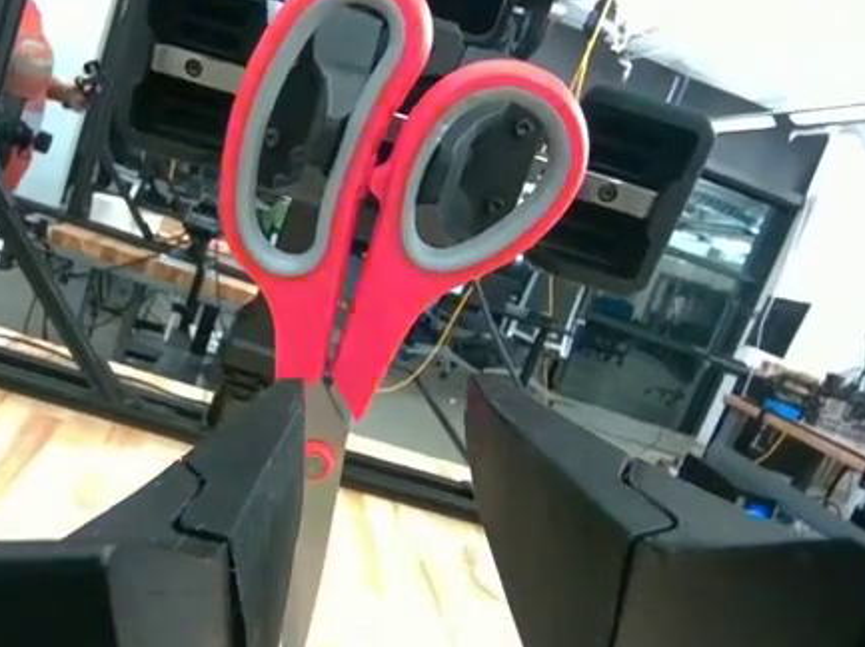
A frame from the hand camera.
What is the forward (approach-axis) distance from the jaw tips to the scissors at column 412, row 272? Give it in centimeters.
3 centimetres
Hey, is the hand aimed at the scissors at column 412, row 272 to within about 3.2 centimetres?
Yes
